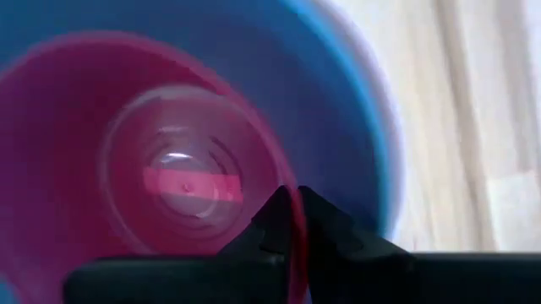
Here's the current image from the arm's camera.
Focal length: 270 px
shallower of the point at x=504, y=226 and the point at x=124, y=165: The point at x=124, y=165.
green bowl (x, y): No green bowl in this image.
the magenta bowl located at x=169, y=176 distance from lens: 15 centimeters.
